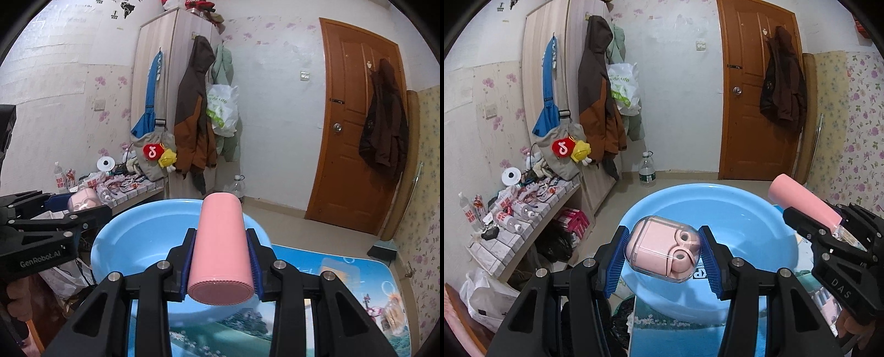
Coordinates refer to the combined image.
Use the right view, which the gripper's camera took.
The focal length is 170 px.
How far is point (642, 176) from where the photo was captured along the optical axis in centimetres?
157.5

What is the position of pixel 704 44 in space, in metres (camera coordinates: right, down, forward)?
(0.348, -1.220, 1.039)

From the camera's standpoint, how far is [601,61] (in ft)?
2.403

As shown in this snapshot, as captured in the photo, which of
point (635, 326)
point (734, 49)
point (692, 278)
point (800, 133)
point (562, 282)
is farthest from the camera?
point (800, 133)

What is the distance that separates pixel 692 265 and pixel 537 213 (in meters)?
0.767

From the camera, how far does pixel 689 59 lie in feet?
3.724

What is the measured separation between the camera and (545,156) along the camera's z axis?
749mm

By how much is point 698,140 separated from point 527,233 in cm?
147.8

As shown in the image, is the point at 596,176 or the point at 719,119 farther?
the point at 719,119

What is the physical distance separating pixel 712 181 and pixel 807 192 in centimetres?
155.4

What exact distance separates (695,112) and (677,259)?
1494 millimetres

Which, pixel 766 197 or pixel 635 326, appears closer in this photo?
pixel 635 326

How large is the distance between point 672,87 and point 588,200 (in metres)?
1.142

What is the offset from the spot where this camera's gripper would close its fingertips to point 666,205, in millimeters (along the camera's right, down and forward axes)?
(7, -1, 177)

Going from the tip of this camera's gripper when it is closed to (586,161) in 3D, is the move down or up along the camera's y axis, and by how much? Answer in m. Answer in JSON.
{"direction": "up", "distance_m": 0.164}

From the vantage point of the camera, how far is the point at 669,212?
0.308 m

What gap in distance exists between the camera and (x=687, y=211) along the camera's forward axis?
32.1 centimetres

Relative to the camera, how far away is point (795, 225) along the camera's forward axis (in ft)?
0.394

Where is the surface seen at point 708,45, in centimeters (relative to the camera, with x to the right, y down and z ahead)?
(38.6, -120.8, 104.0)

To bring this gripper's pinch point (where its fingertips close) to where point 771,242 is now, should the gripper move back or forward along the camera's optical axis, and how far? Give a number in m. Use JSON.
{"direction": "forward", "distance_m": 0.086}

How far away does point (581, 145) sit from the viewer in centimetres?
78.3

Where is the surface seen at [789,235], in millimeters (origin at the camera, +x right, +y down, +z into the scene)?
(178, 70, 183)

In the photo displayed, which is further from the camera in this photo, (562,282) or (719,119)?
(719,119)

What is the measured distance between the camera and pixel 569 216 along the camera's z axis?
897 millimetres

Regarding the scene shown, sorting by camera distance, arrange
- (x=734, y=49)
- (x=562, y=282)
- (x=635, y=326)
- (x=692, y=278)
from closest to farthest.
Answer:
(x=562, y=282), (x=635, y=326), (x=692, y=278), (x=734, y=49)

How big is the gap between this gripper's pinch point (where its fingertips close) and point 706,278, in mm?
171

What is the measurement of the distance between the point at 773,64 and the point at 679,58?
0.835 m
